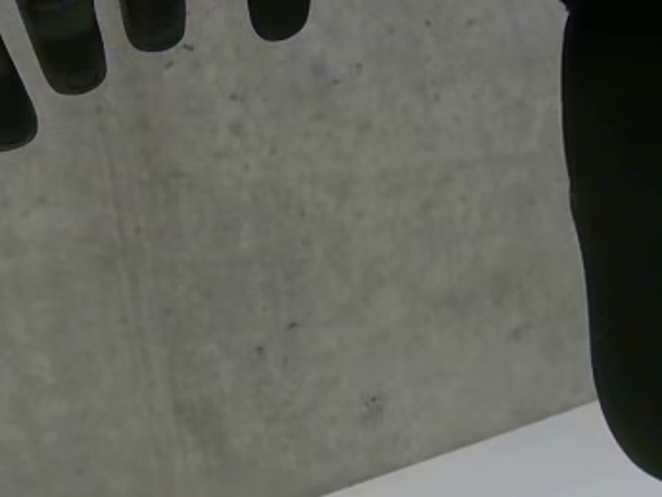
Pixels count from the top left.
How far is point column 411, row 486 from me, looking through this camera in cm? 70 cm
Point column 208, row 31 or point column 469, row 438, which one's closer? Point column 208, row 31
farther from camera: point column 373, row 154 or point column 144, row 357? Point column 373, row 154
